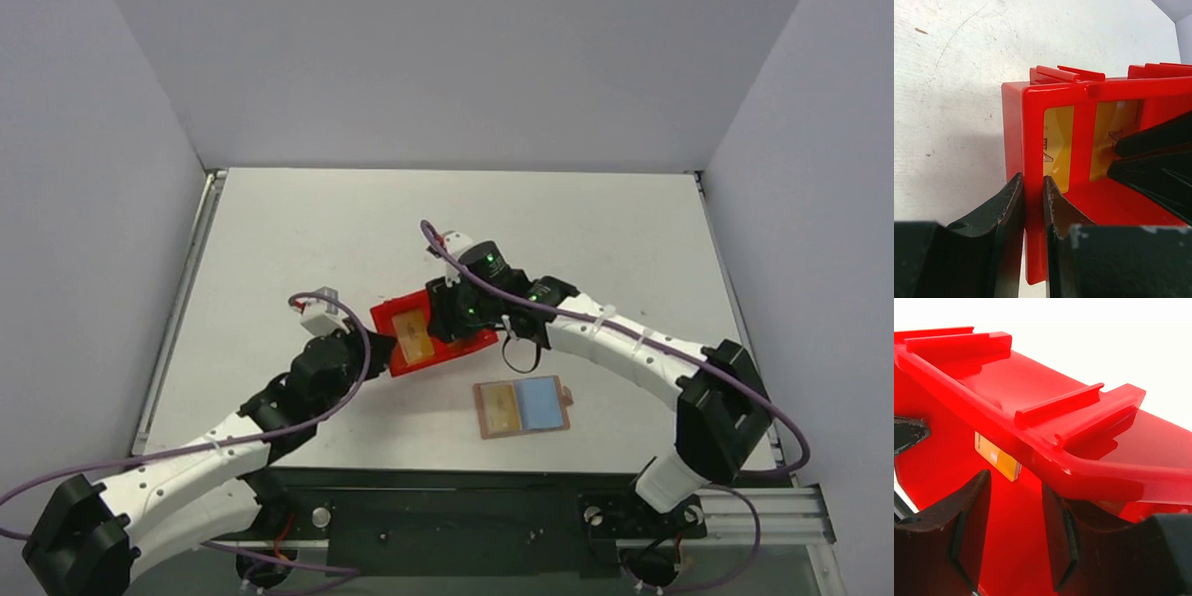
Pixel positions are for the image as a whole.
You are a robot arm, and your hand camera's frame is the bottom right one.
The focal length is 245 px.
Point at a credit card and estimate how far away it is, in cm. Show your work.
Pixel: (997, 458)
Opposite edges: (974, 437), (1018, 475)
Span in the image = √((1018 − 974)² + (475 − 437)²) = 58 px
True span ≈ 4.9 cm
Depth = focal length × true span / span in the image = 245 × 4.9 / 58 = 20.7 cm
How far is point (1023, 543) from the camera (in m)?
0.165
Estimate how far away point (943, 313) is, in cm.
31.1
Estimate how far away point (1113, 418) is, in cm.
11.6
